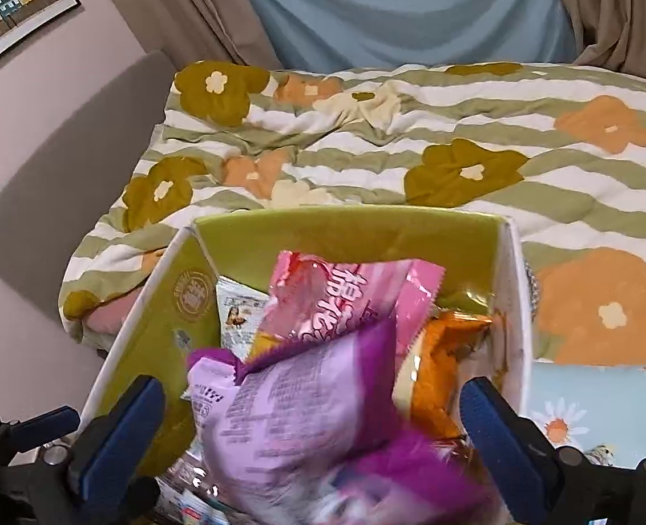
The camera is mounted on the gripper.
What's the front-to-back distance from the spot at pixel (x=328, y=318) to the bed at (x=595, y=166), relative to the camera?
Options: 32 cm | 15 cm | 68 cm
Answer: 32 cm
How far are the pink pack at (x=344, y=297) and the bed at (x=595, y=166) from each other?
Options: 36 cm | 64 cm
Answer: 64 cm
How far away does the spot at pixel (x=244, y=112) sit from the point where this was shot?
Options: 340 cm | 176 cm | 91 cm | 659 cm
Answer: 91 cm
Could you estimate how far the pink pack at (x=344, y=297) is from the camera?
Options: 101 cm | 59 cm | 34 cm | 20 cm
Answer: 20 cm
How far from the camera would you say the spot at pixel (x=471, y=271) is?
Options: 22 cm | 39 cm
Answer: 22 cm
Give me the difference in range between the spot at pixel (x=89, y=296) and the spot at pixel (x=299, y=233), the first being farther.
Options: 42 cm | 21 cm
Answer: 42 cm
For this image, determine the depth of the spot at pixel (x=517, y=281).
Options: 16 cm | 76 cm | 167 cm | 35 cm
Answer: 16 cm
